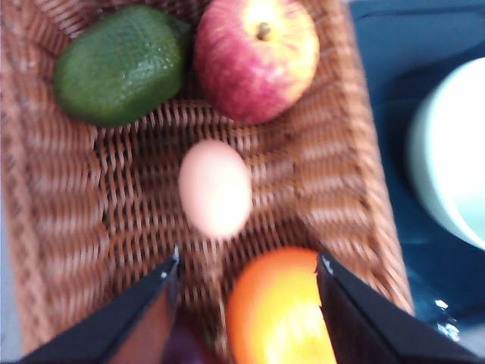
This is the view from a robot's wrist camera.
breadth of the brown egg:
4 centimetres
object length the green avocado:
8 centimetres
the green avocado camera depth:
18 centimetres
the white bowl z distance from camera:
22 centimetres
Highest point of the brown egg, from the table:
5 centimetres
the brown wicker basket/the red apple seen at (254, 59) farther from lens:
The brown wicker basket
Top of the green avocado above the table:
6 centimetres
